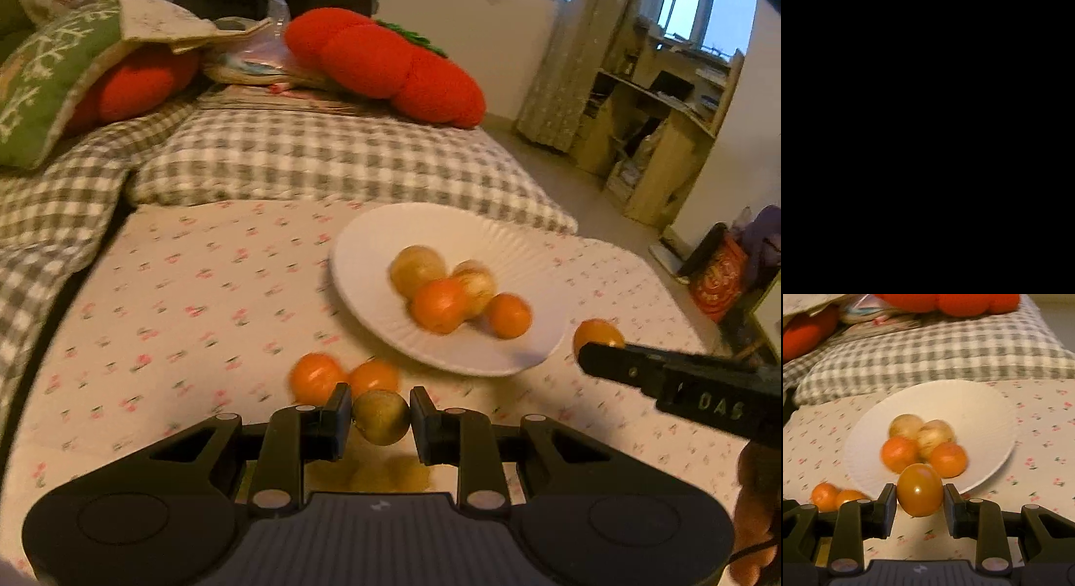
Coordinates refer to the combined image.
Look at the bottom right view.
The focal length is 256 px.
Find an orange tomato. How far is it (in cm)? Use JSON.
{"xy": [919, 489], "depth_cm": 13.6}
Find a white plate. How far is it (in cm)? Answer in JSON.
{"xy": [982, 410], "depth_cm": 31.6}
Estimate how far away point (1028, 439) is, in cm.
30.3
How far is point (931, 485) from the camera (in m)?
0.139
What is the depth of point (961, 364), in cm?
41.4
